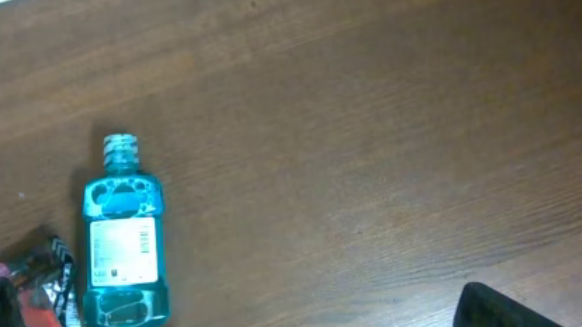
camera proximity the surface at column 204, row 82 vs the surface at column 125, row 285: The surface at column 125, row 285
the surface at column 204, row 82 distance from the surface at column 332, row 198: 17.5 cm
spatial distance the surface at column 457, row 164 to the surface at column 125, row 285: 34.1 cm
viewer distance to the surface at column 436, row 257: 46.7 cm
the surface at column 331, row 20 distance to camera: 48.9 cm
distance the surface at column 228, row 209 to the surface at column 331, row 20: 22.9 cm
